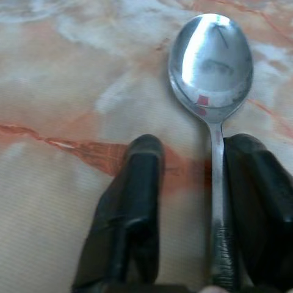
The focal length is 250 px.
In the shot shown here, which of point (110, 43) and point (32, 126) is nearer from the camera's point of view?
point (32, 126)

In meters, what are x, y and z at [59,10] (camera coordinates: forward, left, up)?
(0.176, 0.062, 0.097)

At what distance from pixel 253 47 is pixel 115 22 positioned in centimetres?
9.0

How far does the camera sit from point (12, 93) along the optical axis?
13.1 centimetres

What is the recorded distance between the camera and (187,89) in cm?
12.5

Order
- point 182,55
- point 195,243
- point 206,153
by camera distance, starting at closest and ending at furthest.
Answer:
point 195,243
point 206,153
point 182,55

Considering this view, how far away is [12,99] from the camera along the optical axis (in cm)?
12.9

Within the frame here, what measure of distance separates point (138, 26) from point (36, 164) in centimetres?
10.8

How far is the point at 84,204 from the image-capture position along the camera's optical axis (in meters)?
0.093

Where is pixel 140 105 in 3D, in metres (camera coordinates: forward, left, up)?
(0.119, 0.003, 0.020)

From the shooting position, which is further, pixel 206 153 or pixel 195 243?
pixel 206 153

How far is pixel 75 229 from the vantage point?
8.7 cm

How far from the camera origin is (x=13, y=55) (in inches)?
5.92

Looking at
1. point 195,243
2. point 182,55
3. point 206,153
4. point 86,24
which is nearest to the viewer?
point 195,243

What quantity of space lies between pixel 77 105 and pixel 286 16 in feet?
0.485

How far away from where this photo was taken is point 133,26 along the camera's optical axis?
159 mm

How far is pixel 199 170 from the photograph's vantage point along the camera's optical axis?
0.318 ft

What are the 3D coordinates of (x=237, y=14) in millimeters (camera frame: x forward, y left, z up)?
(159, -61, 88)

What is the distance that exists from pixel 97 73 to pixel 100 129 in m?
0.040

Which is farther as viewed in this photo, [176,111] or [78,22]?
[78,22]

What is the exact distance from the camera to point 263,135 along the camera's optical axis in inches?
4.11

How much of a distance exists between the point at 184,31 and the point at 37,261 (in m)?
0.129
